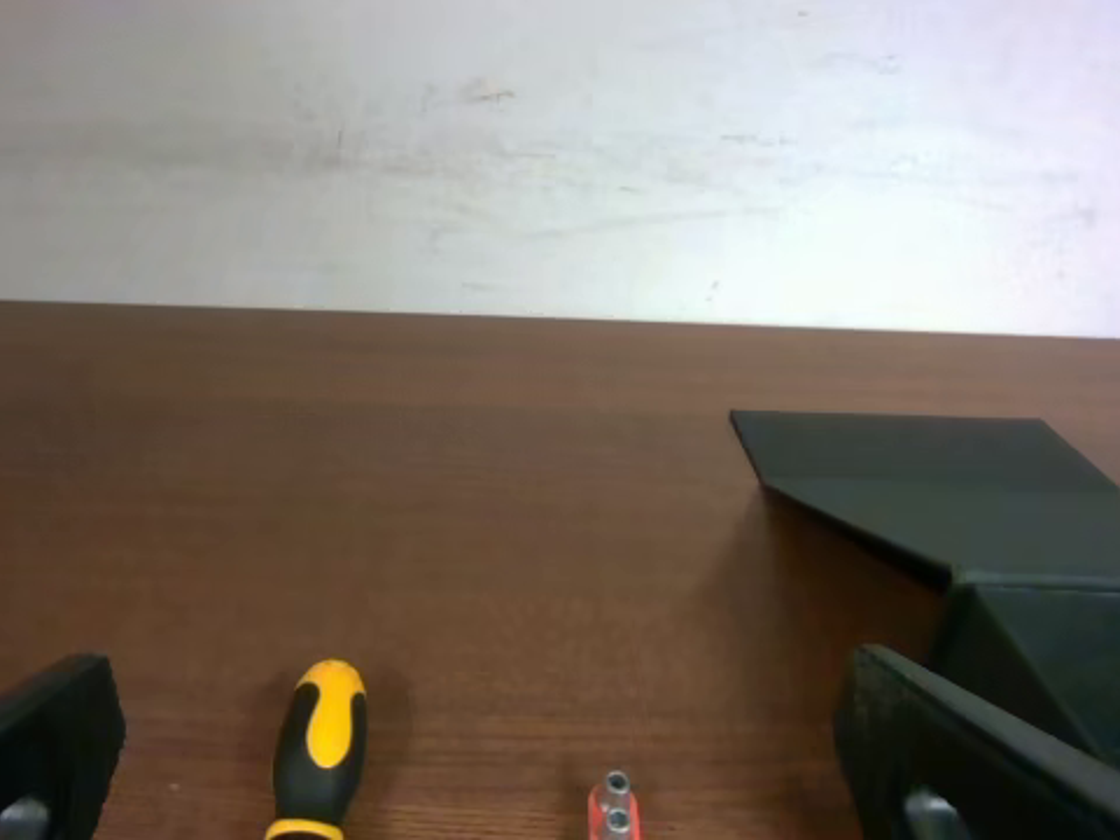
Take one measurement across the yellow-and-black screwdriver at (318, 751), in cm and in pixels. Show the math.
Physical size ≈ 2.8 cm
Endpoints: (277, 747), (363, 756)
Apparent size = √((363 - 277)² + (756 - 747)²) = 86 px
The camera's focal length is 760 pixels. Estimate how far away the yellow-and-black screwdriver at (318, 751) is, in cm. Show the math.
Distance = focal length × physical size / apparent size = 760 × 2.8 / 86 = 24.7 cm
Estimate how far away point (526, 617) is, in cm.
33.8
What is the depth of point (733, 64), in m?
0.525
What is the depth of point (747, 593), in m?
0.354
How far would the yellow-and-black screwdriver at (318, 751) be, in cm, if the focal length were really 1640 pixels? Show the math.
Distance = focal length × physical size / apparent size = 1640 × 2.8 / 86 = 53.4 cm
